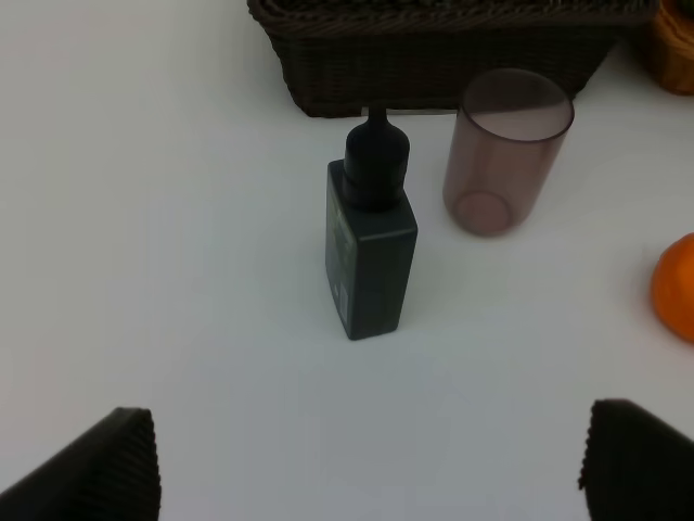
Prompt: Tap the cup on its left side, camera view. Does the cup end up farther or closer, relative to the pump bottle at column 371, row 255?
[a] closer
[b] farther
Response: b

Prompt: If the gripper moved a little to the left in this view, would it get closer to the cup?
[a] yes
[b] no
Response: b

